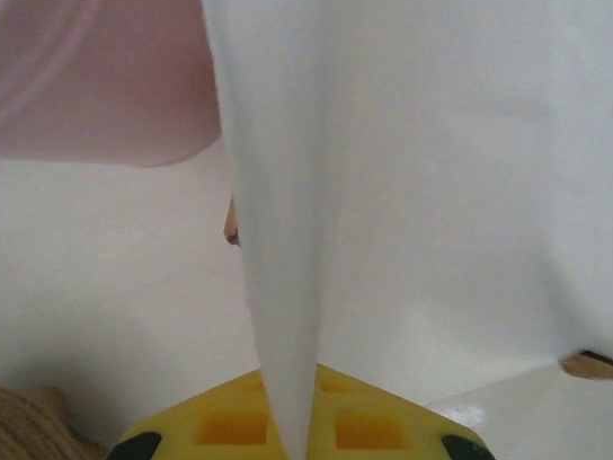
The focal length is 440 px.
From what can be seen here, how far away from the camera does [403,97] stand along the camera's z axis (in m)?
0.18

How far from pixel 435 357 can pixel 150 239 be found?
0.16 m

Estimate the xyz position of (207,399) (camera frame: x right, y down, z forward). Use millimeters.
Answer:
(-17, 28, 74)

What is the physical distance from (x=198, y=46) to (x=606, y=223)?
17.6cm

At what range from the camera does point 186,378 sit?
238 millimetres

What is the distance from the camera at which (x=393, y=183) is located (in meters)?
0.20

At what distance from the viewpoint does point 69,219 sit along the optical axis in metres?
0.23

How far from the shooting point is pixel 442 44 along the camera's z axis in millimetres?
174

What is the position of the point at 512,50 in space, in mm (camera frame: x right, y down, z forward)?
(83, -73, 180)

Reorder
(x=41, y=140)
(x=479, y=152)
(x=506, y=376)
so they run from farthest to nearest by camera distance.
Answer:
(x=506, y=376) > (x=479, y=152) > (x=41, y=140)

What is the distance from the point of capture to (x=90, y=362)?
9.44 inches

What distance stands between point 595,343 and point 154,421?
195mm

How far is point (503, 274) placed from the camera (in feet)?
0.64

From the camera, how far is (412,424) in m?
0.07

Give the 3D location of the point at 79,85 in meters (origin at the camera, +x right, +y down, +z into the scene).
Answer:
(-0.051, -0.033, 0.098)

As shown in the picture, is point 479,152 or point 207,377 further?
point 207,377

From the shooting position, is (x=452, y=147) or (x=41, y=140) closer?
(x=41, y=140)

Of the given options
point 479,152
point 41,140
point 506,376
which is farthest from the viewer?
point 506,376

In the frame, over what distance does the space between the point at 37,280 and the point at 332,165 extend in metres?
0.17

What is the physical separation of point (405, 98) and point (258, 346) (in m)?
0.14

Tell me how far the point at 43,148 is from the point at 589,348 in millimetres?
221

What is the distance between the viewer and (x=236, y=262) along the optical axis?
0.23 meters

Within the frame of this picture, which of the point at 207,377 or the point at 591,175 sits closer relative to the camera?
the point at 591,175
